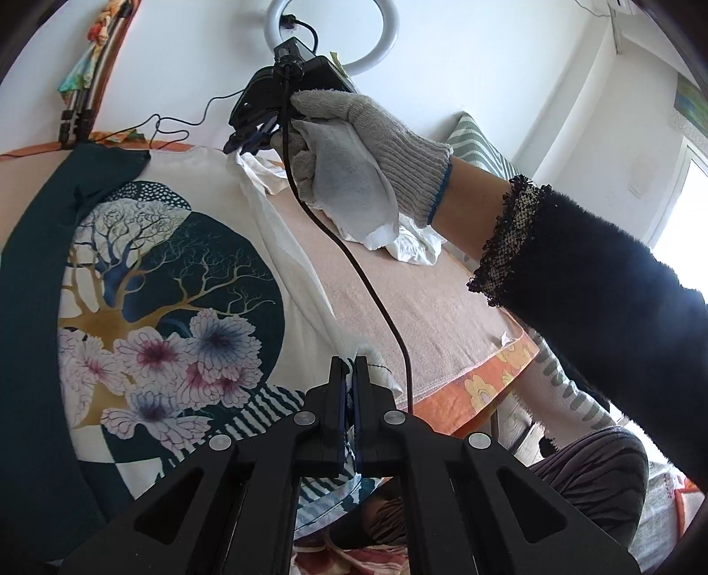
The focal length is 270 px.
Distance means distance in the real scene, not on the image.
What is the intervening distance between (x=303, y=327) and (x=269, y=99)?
206mm

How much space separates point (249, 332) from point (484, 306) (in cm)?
45.3

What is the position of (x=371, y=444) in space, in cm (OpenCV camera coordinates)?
(0.7, 4.3, 7.0)

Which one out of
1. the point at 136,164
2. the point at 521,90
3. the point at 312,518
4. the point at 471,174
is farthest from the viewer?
the point at 521,90

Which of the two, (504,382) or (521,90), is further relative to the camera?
(521,90)

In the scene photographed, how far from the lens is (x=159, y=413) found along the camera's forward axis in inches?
4.36

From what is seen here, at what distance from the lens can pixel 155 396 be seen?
11.6 cm

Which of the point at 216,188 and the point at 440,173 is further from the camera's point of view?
the point at 216,188

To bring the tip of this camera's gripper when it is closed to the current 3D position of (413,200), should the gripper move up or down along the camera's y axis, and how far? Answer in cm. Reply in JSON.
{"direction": "up", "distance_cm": 10.1}

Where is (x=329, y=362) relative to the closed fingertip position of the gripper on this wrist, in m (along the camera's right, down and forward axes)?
(-0.014, 0.017, 0.071)

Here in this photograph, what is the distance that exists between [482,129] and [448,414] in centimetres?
101.5

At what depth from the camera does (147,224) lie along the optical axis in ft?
0.694

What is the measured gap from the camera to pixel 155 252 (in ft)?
0.630

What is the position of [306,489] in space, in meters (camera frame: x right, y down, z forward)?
(-0.023, 0.108, 0.122)

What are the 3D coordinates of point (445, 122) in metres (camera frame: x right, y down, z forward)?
(0.313, -0.557, 0.719)

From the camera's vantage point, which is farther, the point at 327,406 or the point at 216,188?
the point at 216,188

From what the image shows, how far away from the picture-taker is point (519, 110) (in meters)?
0.783

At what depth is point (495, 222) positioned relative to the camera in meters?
0.163

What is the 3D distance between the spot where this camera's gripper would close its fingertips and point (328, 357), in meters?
0.078

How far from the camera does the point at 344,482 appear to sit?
0.443 feet

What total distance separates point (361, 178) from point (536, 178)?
4.205 feet

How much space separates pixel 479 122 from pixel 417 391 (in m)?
0.990

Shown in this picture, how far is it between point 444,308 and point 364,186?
26.2 centimetres

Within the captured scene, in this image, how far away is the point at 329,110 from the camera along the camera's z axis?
0.565 ft

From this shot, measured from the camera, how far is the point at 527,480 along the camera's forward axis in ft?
0.149

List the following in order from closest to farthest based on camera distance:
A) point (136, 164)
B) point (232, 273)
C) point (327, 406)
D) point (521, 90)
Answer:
point (327, 406) < point (232, 273) < point (136, 164) < point (521, 90)

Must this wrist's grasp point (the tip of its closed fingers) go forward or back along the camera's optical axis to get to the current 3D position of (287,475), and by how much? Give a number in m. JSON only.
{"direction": "back", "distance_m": 0.076}
